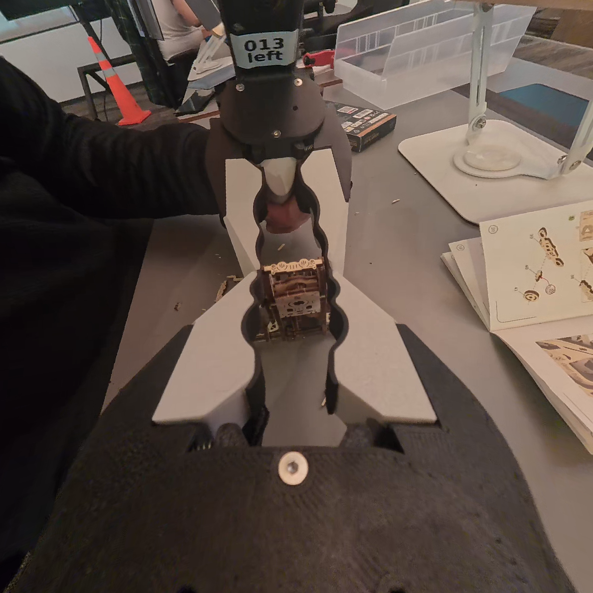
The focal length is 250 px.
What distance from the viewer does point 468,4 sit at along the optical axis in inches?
20.69

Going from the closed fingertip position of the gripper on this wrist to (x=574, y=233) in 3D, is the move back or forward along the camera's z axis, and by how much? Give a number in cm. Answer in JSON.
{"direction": "forward", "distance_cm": 3.5}

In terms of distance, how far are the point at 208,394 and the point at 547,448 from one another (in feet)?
0.690

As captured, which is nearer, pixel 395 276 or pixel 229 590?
pixel 229 590

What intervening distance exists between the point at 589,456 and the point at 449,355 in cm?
8.7

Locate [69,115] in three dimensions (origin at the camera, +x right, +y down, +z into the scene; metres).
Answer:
(-0.272, -0.216, 0.298)

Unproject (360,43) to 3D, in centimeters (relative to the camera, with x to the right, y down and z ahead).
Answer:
(14.1, -55.3, 54.4)

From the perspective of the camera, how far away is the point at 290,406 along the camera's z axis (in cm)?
19.2

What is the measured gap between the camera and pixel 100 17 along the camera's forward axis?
8.010 feet

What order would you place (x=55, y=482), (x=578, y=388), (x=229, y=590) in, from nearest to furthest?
(x=229, y=590), (x=578, y=388), (x=55, y=482)

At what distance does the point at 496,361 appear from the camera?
0.188 metres

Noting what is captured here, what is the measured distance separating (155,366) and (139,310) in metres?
0.241

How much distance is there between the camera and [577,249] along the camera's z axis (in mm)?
189

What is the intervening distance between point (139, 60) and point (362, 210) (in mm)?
2150

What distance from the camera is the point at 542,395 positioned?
0.171m

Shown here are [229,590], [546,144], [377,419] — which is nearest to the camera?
[229,590]

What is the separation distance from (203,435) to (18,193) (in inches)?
11.14

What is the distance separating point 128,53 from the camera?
2.843 m

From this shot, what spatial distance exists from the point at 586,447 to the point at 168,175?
397 mm

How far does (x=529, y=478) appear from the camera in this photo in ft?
0.484

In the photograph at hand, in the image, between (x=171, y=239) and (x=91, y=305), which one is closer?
(x=91, y=305)

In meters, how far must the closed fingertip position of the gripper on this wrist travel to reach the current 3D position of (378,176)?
0.282

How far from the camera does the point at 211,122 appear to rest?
0.568 ft

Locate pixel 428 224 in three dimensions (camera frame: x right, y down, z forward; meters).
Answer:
(0.151, -0.083, 0.285)

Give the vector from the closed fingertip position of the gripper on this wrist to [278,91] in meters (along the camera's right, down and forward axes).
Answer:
(-0.013, -0.127, 0.020)

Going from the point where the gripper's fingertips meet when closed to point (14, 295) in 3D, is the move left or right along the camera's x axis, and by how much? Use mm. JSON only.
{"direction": "left", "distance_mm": 217}

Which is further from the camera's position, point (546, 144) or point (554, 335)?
point (546, 144)
